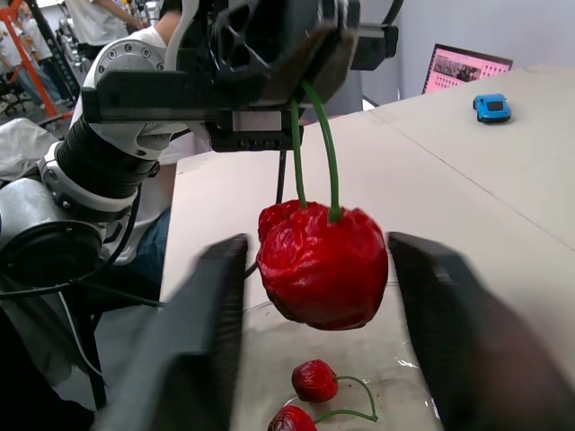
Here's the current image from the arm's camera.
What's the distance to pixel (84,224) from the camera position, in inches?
Approximately 10.3 inches.
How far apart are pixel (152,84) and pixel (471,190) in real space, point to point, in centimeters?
Roughly 39.8 centimeters in a straight line.
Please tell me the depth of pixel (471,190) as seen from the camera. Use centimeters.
41.9 centimeters or so.
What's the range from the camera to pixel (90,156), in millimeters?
That's 236 millimeters.
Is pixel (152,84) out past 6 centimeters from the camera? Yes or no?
Yes.
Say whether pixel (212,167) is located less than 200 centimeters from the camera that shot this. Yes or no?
Yes.
